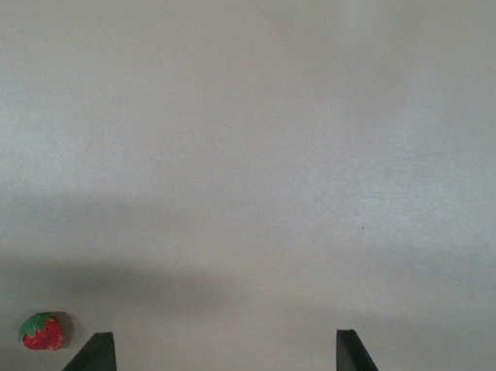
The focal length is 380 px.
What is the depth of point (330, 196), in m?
0.347
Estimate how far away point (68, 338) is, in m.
0.338
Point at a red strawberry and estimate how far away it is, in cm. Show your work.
Position in the image: (40, 331)
Endpoints: (41, 313), (41, 349)
Span in pixels = 349 − 313 = 36 px
Real span ≈ 2.9 cm
Depth = focal length × real span ÷ span in pixels = 380 × 2.9 ÷ 36 = 30.6 cm
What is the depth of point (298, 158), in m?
0.345
